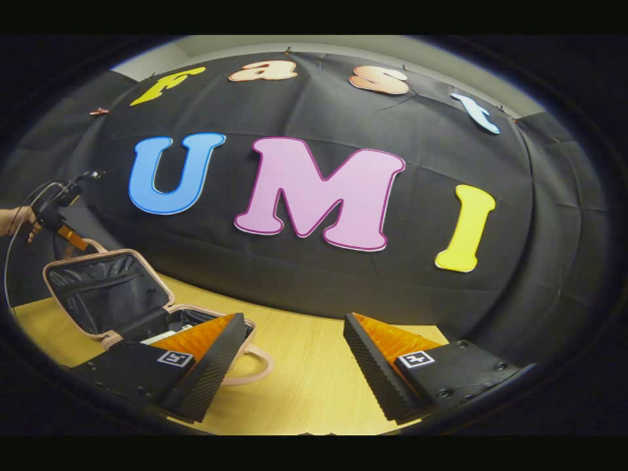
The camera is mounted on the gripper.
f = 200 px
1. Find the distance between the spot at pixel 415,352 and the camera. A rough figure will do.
7cm
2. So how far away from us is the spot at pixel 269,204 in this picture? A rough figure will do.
45cm
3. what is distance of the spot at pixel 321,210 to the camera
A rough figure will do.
45cm
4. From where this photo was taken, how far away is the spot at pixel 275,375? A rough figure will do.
32cm
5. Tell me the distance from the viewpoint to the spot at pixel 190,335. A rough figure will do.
9cm
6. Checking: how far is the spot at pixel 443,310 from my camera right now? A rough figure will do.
53cm
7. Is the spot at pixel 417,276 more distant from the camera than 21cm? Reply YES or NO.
YES
